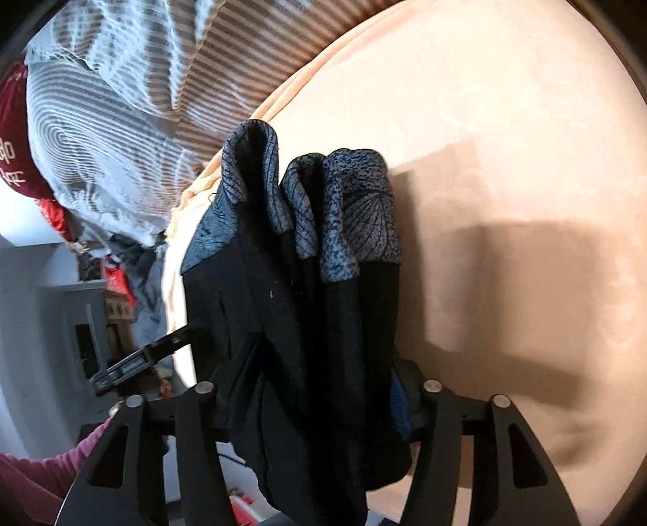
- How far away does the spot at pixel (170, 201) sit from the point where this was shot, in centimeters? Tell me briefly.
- The z-distance from the camera to the spot at pixel (170, 201) is 50.7 centimeters.
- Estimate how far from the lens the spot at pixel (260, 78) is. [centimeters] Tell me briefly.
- The camera sees the spot at pixel (260, 78) at a depth of 21.5 centimeters.
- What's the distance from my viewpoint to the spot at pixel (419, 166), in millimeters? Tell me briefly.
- The camera is separated from the spot at pixel (419, 166) by 141 millimeters.
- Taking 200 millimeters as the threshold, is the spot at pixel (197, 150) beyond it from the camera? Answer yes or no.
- Yes.
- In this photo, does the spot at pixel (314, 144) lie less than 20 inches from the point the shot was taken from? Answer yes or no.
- Yes.
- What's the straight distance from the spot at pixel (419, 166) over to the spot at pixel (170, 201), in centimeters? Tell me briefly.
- The distance from the spot at pixel (419, 166) to the spot at pixel (170, 201) is 56.7 centimeters.
